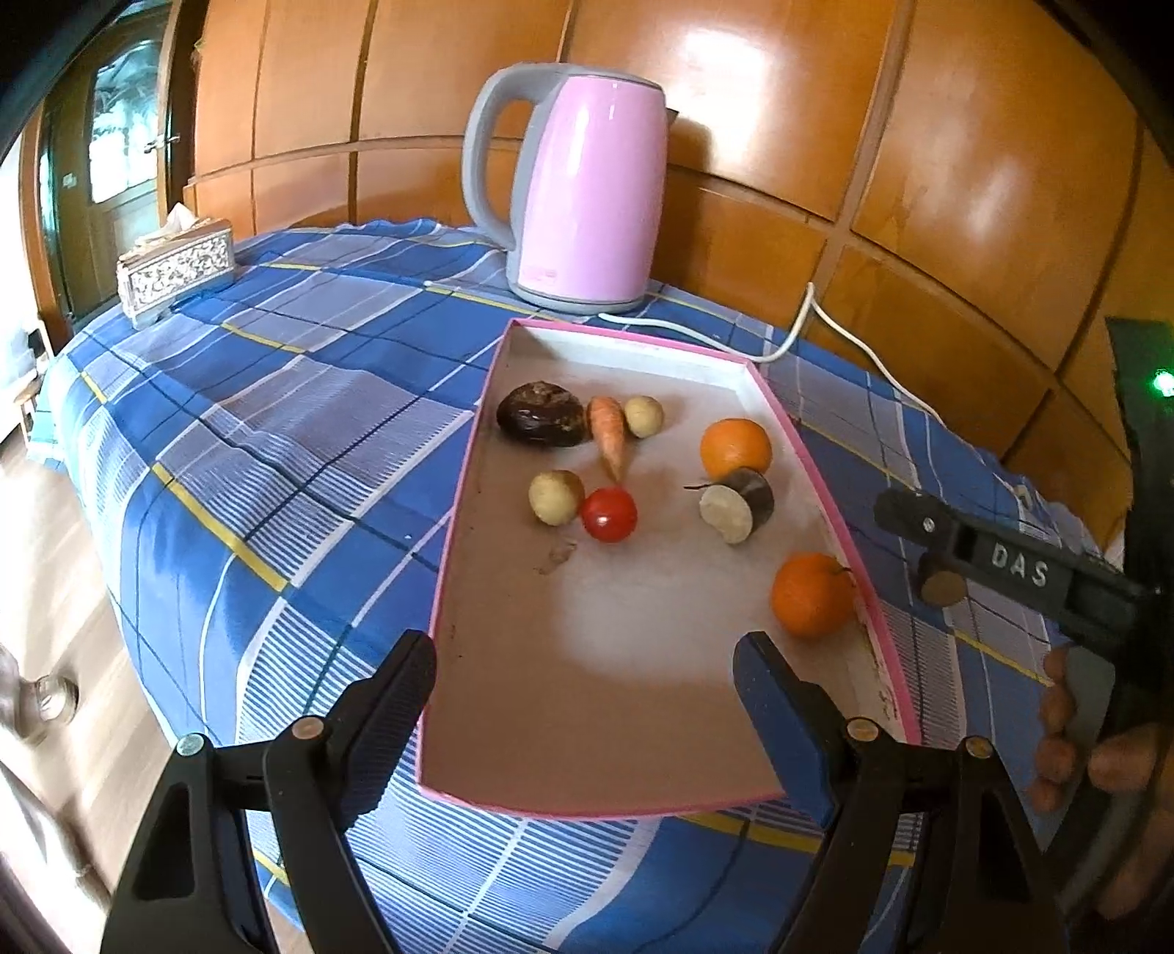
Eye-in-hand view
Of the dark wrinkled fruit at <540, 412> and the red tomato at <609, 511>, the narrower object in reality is the red tomato.
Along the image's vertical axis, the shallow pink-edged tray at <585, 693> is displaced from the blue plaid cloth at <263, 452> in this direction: down.
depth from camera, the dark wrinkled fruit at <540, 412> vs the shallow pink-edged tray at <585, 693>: farther
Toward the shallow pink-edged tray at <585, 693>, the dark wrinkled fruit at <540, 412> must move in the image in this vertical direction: down.
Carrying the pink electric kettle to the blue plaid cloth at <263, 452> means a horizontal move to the left in the frame.
